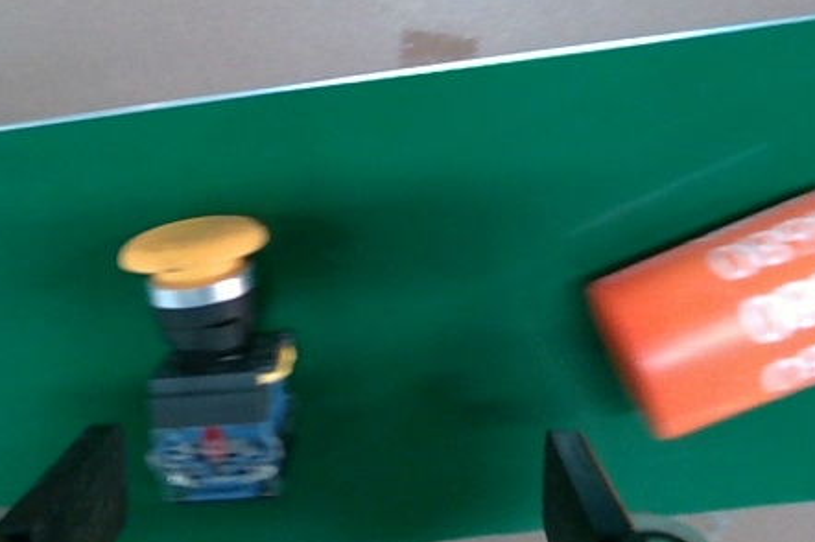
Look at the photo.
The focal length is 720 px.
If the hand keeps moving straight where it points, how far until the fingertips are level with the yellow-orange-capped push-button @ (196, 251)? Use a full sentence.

Along where the gripper points, the separation between its tips and the yellow-orange-capped push-button @ (196, 251) is 3.1 cm.

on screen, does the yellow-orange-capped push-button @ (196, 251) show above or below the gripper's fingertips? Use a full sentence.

The yellow-orange-capped push-button @ (196, 251) appears above the gripper's fingertips in the image.

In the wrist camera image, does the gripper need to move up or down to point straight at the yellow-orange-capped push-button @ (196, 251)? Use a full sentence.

For the fingers to point right at the yellow-orange-capped push-button @ (196, 251), the wrist-cam view says move up.

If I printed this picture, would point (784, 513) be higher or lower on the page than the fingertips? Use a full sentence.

Point (784, 513) is lower in the picture.

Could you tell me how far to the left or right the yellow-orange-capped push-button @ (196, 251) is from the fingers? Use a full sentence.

For the fingers to line up with the yellow-orange-capped push-button @ (196, 251), the hand should shift 4.0 cm to the left.

